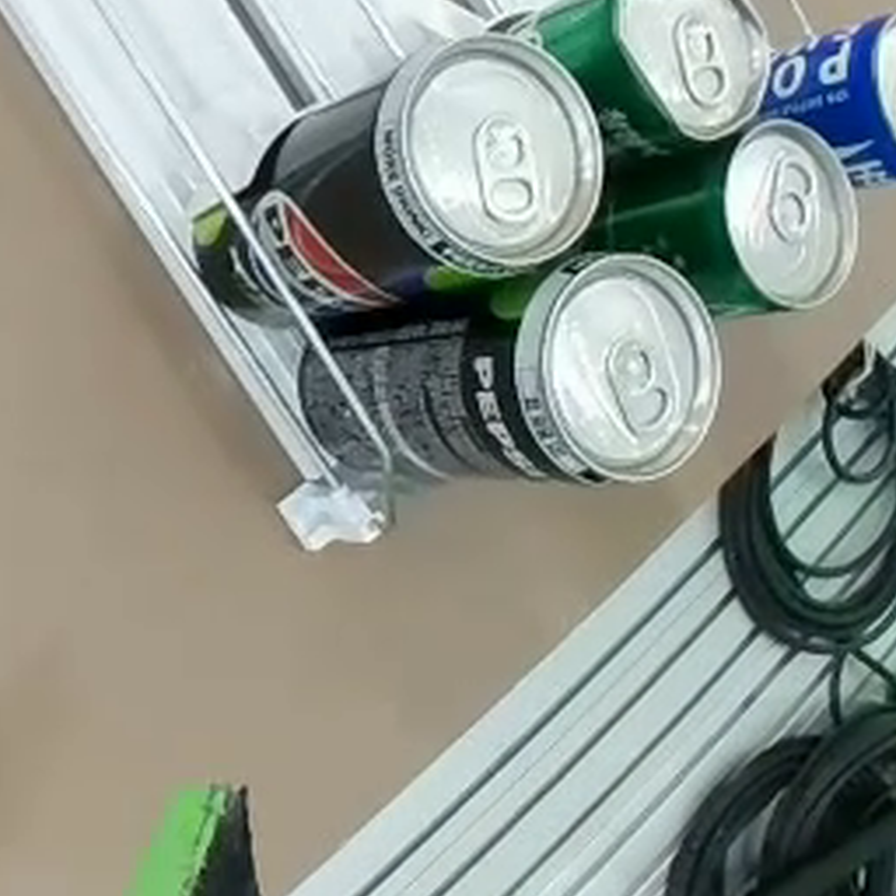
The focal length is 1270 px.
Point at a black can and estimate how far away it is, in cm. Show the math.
Pixel: (453, 173)
Edge pixels: (364, 91), (428, 295)
Apparent size = √((428 − 364)² + (295 − 91)²) = 214 px
True size ≈ 5.0 cm
Depth = focal length × true size ÷ apparent size = 1270 × 5.0 ÷ 214 = 29.7 cm
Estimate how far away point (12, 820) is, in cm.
36.3
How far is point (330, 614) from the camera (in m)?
0.42
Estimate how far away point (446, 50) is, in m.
0.27
